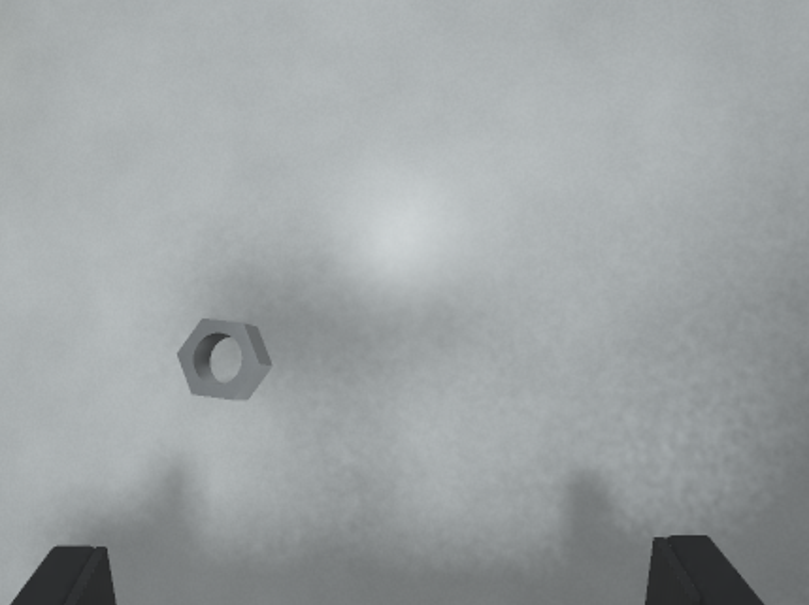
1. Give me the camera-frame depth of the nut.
It's about 20 cm away.
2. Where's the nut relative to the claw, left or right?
I'd say left.
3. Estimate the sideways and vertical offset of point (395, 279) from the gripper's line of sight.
The move is 0 cm to the right and 3 cm up.
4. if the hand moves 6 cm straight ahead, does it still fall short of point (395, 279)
yes
